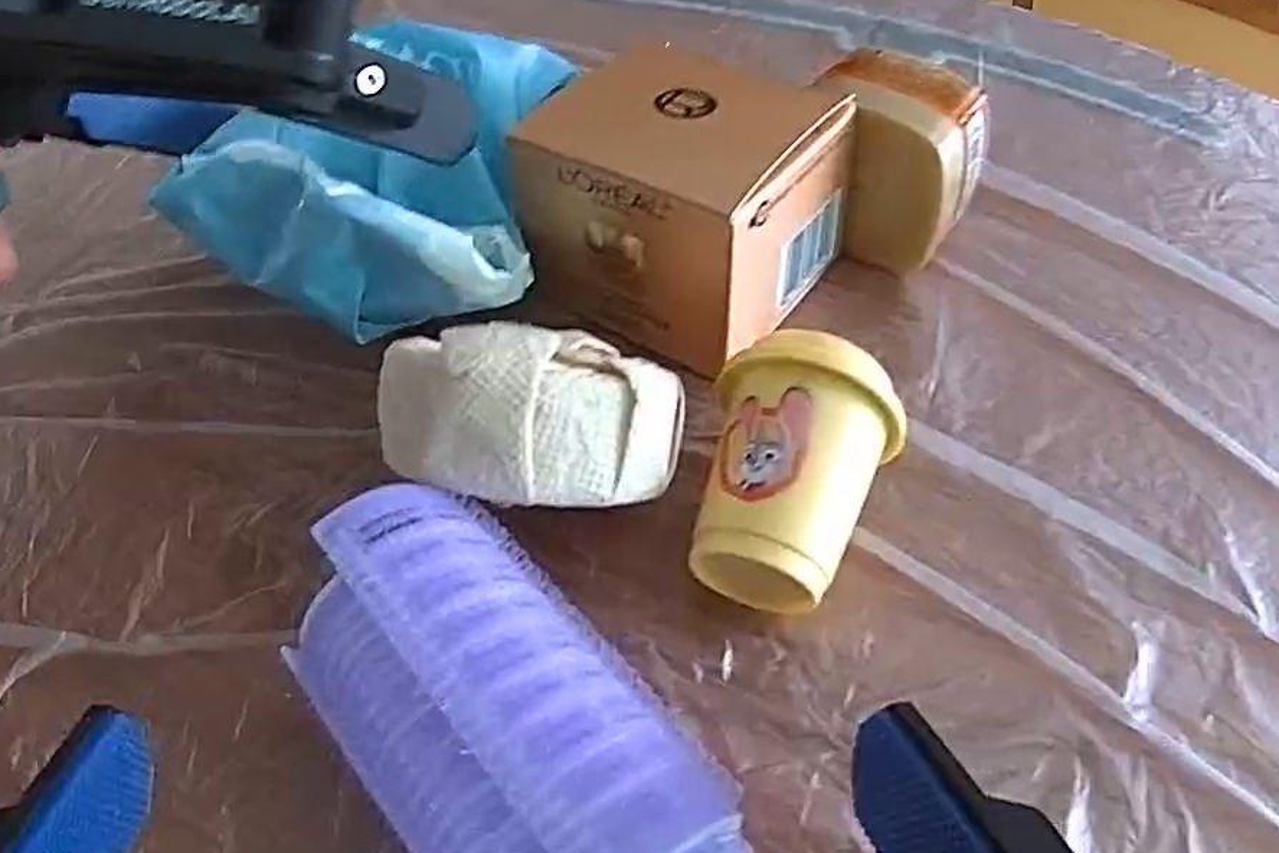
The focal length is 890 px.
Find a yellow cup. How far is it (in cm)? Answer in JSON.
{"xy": [810, 404], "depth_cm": 14.2}
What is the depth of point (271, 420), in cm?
19.8
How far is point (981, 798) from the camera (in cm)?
8.2
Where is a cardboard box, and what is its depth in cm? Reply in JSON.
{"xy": [681, 189], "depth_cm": 15.8}
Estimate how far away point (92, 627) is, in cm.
16.9
